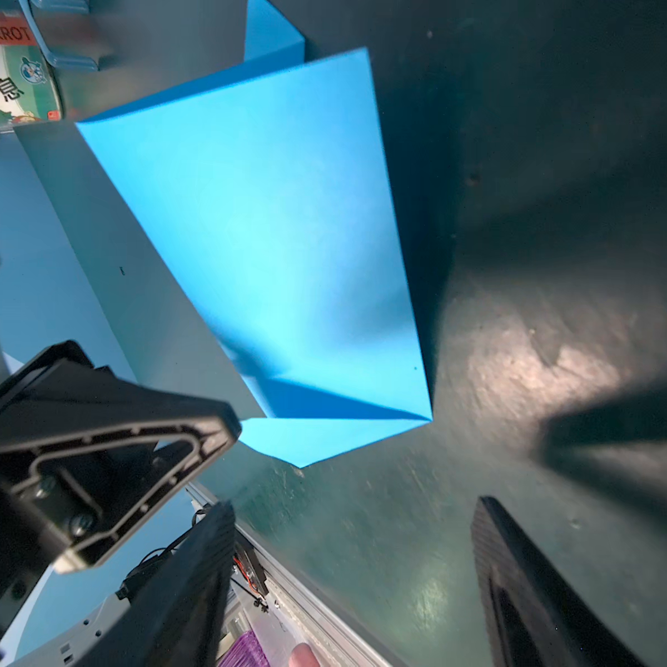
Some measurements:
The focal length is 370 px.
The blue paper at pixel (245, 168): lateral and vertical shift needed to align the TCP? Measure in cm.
left by 2.5 centimetres / up by 7.4 centimetres
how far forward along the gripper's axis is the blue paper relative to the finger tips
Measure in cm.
4.5 centimetres
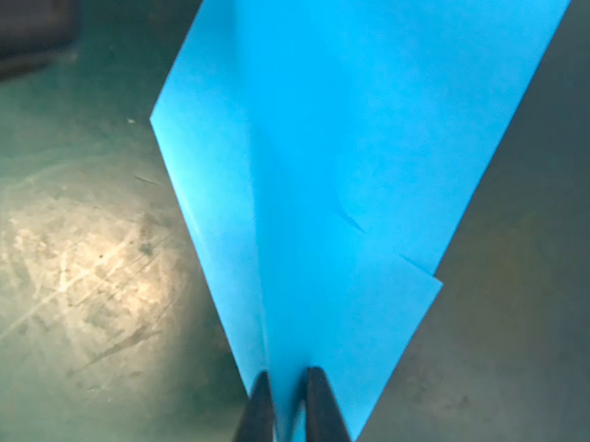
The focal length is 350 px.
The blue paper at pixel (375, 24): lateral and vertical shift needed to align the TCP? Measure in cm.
right by 3.0 centimetres / up by 8.4 centimetres
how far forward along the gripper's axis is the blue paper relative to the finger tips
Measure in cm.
5.3 centimetres
